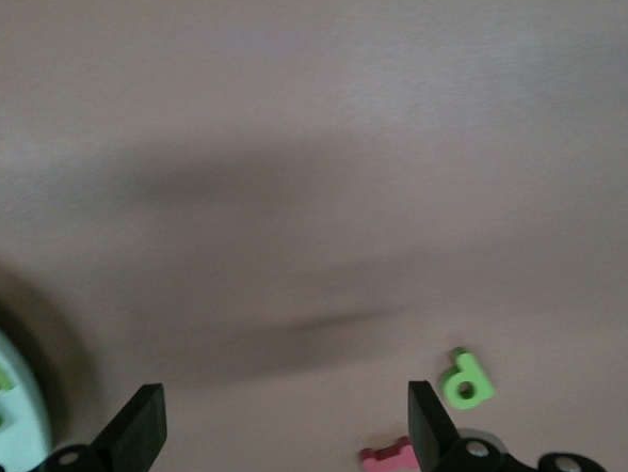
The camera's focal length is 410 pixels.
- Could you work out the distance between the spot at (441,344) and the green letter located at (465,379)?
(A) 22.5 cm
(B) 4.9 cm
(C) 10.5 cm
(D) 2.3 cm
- (D)
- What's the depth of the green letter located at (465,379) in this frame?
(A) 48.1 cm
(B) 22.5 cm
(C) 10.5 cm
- (B)
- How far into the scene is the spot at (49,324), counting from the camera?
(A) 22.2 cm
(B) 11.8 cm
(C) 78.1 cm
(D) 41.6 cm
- (A)
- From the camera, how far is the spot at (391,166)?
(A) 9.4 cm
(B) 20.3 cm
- (B)
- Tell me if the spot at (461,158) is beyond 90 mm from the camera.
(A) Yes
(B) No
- (A)
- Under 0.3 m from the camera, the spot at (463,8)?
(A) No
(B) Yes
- (B)
